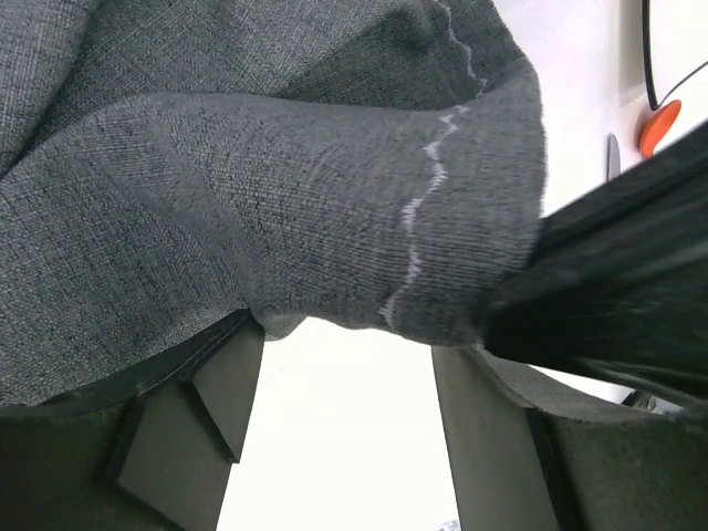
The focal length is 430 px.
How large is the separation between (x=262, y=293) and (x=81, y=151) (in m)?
0.075

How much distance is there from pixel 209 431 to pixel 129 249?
80 mm

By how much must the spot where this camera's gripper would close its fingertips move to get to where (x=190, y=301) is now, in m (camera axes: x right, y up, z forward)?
(-0.056, 0.002, 0.012)

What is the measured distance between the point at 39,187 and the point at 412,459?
11.83 inches

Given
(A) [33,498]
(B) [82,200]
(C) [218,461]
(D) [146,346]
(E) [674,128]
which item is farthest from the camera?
(E) [674,128]

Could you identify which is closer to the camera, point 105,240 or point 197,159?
point 197,159

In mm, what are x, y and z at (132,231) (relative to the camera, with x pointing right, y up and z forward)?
(-76, 11, 149)

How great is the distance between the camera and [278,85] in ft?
0.559

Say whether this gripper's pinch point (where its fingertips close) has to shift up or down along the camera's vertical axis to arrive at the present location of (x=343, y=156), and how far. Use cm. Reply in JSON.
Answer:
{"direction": "up", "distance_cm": 4.2}

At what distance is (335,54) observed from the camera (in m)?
0.178

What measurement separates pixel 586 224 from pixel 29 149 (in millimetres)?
162

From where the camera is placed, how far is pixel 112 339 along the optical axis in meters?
0.156

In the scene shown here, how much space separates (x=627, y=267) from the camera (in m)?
0.068

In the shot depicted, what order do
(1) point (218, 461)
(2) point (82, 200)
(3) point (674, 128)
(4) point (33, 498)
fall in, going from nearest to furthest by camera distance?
(4) point (33, 498), (1) point (218, 461), (2) point (82, 200), (3) point (674, 128)

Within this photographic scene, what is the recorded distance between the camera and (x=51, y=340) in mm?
146

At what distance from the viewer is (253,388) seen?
14.0 cm

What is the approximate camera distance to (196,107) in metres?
0.129

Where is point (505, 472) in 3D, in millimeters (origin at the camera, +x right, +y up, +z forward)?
(25, -35, 72)

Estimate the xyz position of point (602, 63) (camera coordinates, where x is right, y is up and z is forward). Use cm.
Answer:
(16.3, 13.1, 28.7)

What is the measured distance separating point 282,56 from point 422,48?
6.0 centimetres

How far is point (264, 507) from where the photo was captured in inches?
10.43

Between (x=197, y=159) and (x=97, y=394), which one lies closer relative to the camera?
(x=97, y=394)

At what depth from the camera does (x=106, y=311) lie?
15.3cm

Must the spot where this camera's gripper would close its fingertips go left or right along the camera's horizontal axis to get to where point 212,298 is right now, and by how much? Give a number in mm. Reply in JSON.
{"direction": "left", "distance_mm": 48}

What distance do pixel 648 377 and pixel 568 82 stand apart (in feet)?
0.825

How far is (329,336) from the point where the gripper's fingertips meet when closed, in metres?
0.095

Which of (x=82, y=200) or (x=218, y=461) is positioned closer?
(x=218, y=461)
